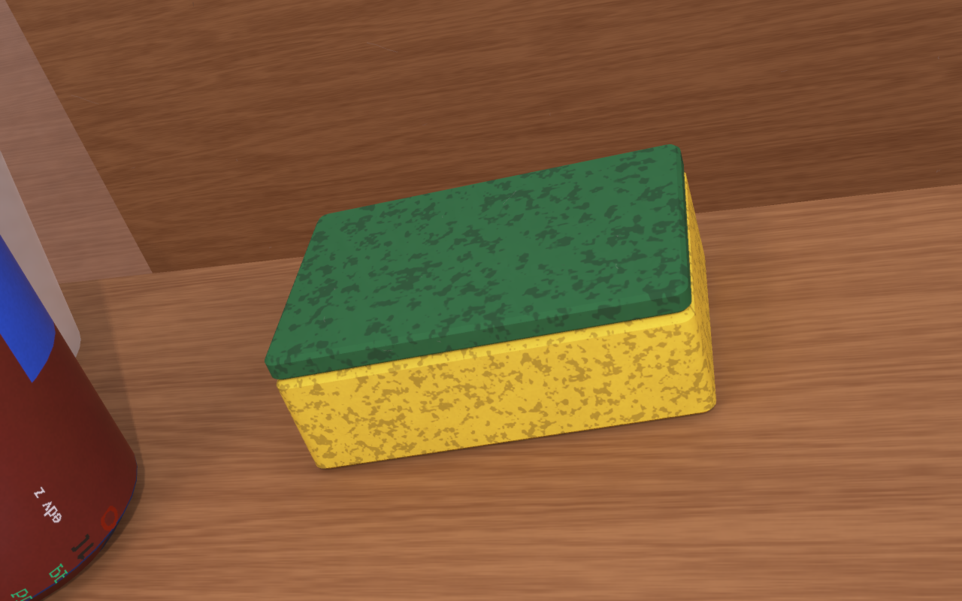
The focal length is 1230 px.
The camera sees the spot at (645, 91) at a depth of 23.6 in.
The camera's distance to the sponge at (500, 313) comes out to 10.1 in.
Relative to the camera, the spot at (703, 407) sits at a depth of 10.3 in.
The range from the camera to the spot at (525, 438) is 10.7 in.
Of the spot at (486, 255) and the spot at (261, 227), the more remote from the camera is the spot at (261, 227).
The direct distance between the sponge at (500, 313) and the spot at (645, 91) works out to 14.4 in.
